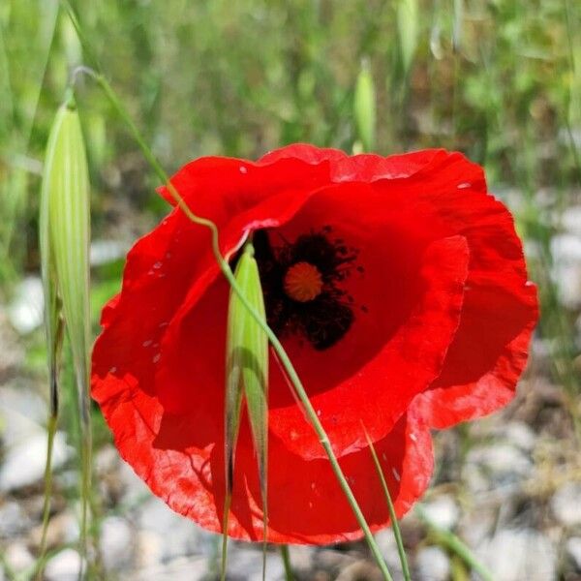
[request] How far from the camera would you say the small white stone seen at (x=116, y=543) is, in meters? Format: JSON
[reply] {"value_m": 0.309}
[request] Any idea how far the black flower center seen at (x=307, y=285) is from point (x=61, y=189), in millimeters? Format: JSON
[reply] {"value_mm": 66}
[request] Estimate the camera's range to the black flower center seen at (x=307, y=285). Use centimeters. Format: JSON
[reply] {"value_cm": 21.8}
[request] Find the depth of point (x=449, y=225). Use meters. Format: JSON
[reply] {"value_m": 0.199}
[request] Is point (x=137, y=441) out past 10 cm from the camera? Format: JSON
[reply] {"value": true}
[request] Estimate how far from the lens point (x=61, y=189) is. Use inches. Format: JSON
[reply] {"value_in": 6.2}
